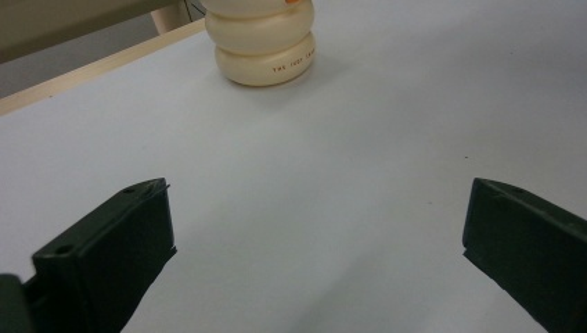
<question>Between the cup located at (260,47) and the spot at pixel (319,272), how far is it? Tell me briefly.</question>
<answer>About 7.5 inches.</answer>
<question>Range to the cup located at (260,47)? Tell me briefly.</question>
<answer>The depth is 10.3 inches.</answer>
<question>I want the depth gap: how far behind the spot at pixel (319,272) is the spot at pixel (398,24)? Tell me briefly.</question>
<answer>7.7 inches more distance.</answer>
